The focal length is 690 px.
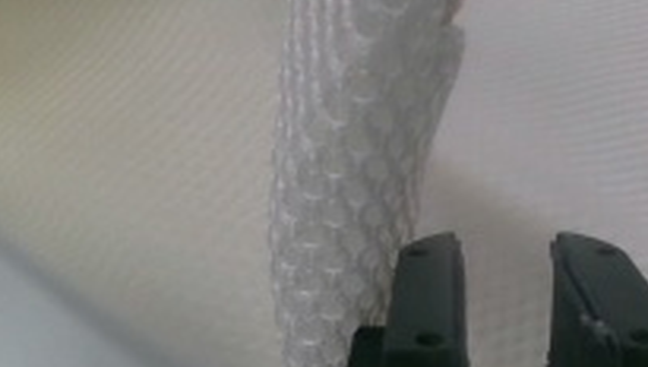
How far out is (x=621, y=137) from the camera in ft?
0.525

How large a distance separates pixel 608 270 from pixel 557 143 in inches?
3.23

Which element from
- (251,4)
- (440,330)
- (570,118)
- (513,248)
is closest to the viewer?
(440,330)

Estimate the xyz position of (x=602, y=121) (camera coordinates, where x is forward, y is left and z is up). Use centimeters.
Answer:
(16.4, -6.9, 1.6)

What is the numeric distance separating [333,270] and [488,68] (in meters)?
0.104

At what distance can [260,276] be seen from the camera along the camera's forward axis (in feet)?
0.481

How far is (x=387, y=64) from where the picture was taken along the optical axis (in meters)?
0.083

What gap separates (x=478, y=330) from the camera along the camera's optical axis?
12.1 cm

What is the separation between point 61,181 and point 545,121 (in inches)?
4.73

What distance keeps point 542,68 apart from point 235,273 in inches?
3.76

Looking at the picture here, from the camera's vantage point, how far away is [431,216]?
0.498ft

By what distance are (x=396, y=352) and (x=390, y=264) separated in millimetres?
24

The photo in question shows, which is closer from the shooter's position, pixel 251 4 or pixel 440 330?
pixel 440 330

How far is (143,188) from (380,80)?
104mm

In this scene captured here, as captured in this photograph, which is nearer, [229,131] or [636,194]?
[636,194]

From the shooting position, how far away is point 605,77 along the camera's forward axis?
0.173 meters

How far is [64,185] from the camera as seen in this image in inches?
7.15

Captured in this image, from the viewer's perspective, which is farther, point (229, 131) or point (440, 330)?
point (229, 131)

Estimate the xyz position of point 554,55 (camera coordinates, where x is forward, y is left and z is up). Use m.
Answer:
(0.180, -0.062, 0.034)

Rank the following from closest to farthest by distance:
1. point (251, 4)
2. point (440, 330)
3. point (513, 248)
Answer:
point (440, 330), point (513, 248), point (251, 4)

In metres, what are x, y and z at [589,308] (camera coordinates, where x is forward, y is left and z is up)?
(0.079, -0.032, -0.015)

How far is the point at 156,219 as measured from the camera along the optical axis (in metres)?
0.166

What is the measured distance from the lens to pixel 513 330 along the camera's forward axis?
11.9 cm
